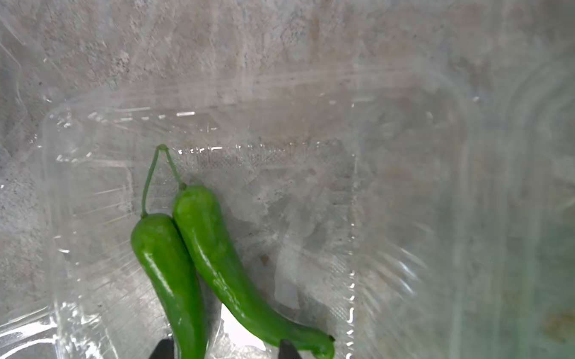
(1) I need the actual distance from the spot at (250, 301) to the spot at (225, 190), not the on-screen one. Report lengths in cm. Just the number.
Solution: 5.2
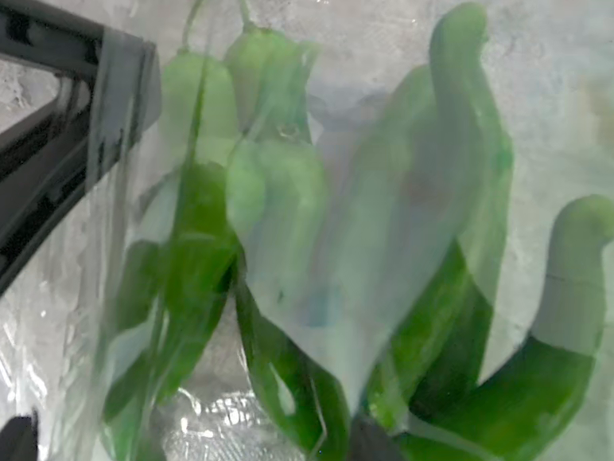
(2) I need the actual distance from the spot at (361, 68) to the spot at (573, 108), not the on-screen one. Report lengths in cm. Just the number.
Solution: 7.4
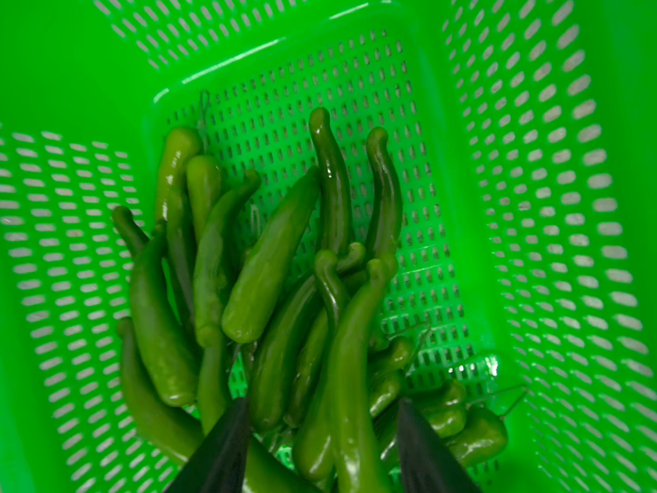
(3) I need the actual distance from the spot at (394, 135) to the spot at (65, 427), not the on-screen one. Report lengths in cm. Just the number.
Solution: 22.2
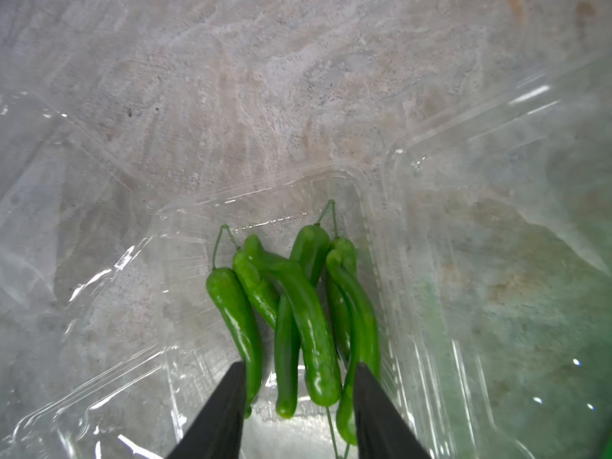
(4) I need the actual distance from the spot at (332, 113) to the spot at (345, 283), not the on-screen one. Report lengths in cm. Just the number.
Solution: 12.3
